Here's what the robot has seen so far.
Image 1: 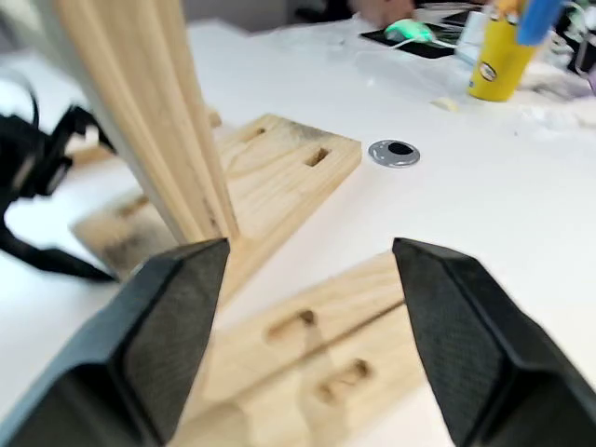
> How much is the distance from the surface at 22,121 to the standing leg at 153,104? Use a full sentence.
The vector from the surface at 22,121 to the standing leg at 153,104 has a length of 11.1 cm.
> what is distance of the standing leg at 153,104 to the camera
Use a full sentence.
By my estimate, the standing leg at 153,104 is 11.8 cm from the camera.
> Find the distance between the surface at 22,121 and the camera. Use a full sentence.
The surface at 22,121 appears at a camera distance of 16.2 cm.
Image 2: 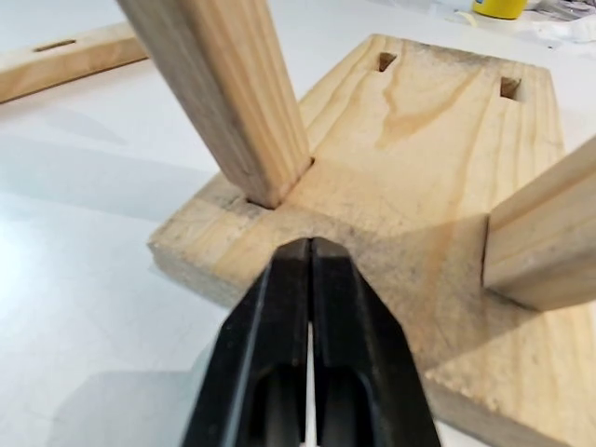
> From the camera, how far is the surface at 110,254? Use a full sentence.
The surface at 110,254 has a depth from the camera of 11.8 cm.
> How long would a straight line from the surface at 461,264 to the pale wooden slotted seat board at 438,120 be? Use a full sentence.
The distance separating the surface at 461,264 and the pale wooden slotted seat board at 438,120 is roughly 9.2 cm.
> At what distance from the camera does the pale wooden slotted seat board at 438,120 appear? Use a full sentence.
From where the picture was taken, the pale wooden slotted seat board at 438,120 is about 15.3 cm away.
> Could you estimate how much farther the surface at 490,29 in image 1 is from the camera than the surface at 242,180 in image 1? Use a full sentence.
The depth offset of the surface at 490,29 in image 1 relative to the surface at 242,180 in image 1 is 12.5 cm.
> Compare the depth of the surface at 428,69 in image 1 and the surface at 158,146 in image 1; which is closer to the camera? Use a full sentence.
Checking the surface at 428,69 in image 1 against the surface at 158,146 in image 1, the one with less depth is the surface at 158,146 in image 1.
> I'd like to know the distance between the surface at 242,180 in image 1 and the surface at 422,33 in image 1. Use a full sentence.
The surface at 242,180 in image 1 and the surface at 422,33 in image 1 are 63.8 cm apart.
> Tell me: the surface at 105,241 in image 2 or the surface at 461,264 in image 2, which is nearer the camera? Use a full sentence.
Between the surface at 461,264 in image 2 and the surface at 105,241 in image 2, the nearer to the camera turns out to be the surface at 461,264 in image 2.
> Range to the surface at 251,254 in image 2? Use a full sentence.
By my estimate, the surface at 251,254 in image 2 is 10.0 cm from the camera.
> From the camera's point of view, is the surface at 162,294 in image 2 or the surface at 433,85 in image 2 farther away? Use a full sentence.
Given the surface at 433,85 in image 2 and the surface at 162,294 in image 2, the farther one from the lens is the surface at 433,85 in image 2.
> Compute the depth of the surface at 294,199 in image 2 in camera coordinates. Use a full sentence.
The depth at the surface at 294,199 in image 2 is 11.7 cm.
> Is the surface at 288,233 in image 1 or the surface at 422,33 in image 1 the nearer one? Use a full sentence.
Of the surface at 288,233 in image 1 and the surface at 422,33 in image 1, the shallower in depth is the surface at 288,233 in image 1.
